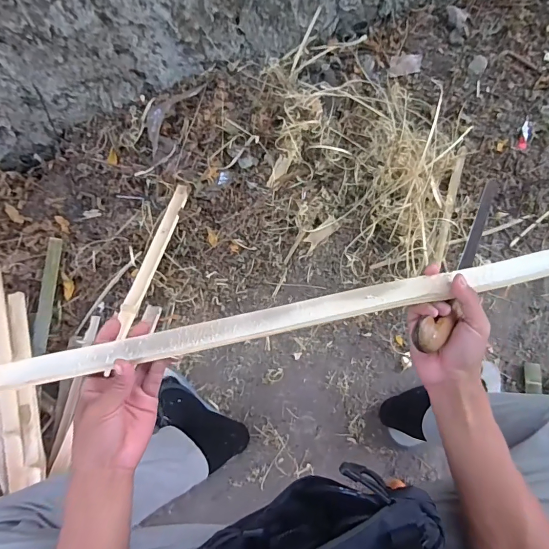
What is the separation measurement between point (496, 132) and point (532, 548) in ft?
2.846

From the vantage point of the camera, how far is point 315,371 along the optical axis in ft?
2.700

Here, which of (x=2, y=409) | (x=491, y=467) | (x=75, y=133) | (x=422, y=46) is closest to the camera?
(x=491, y=467)

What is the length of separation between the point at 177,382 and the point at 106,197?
1.562 feet

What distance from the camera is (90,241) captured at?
95.9cm

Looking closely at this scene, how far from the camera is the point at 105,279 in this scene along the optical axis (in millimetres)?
936

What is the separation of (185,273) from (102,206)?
0.854ft

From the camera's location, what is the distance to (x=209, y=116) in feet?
3.078

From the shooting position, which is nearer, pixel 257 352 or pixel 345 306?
pixel 345 306

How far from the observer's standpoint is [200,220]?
937mm

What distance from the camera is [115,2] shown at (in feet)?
2.604

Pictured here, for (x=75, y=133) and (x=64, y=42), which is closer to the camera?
(x=64, y=42)

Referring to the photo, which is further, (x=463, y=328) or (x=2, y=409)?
(x=2, y=409)

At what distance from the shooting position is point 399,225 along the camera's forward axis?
2.705ft

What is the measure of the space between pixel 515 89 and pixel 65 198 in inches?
43.10

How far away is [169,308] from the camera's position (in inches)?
35.96

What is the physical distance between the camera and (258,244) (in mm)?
897

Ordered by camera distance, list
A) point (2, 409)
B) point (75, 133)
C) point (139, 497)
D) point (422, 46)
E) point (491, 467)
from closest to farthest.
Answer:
point (491, 467) < point (139, 497) < point (2, 409) < point (422, 46) < point (75, 133)

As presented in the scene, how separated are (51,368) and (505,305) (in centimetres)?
81.7

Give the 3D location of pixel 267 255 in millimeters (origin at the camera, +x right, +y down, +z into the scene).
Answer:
(-6, -39, 885)

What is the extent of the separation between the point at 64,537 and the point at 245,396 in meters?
0.468

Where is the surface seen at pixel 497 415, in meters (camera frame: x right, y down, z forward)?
(0.333, 0.210, 0.514)

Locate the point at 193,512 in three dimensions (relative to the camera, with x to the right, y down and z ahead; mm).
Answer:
(-152, 471, 768)
